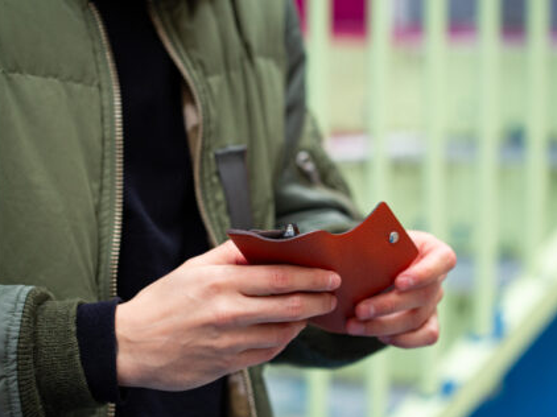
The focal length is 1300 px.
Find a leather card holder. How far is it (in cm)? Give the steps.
Position in the image: (341, 256)
Edge pixels: (243, 255), (412, 260)
Span in the image = sqrt((412 - 243)**2 + (260 - 255)**2) = 169 px
Real span ~ 11.0 cm
Depth = focal length * real span / span in the image = 1300 * 11.0 / 169 = 84.6 cm
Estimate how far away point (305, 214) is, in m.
1.059
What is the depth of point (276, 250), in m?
0.778
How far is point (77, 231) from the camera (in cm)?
85.9
